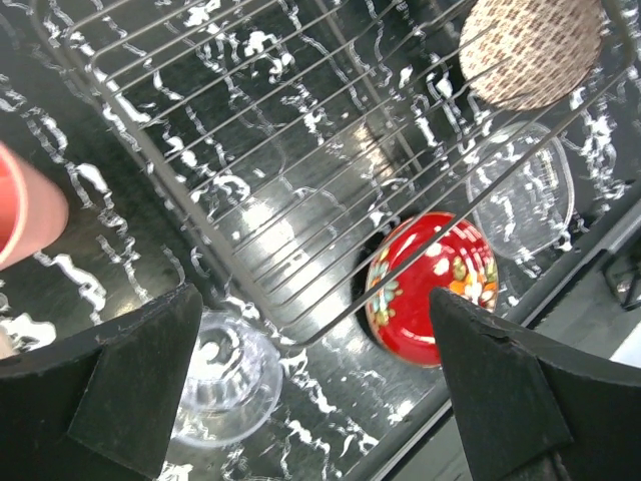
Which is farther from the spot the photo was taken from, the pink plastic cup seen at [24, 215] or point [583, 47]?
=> It's point [583, 47].
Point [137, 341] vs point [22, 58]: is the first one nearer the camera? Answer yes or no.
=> yes
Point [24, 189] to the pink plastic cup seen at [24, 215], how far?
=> They're about 0.013 m apart.
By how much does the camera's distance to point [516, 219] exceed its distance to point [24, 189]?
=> 0.267 m.
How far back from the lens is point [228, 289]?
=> 0.346 m from the camera.
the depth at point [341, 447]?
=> I'd say 0.388 m.
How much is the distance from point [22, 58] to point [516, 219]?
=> I get 0.492 m.
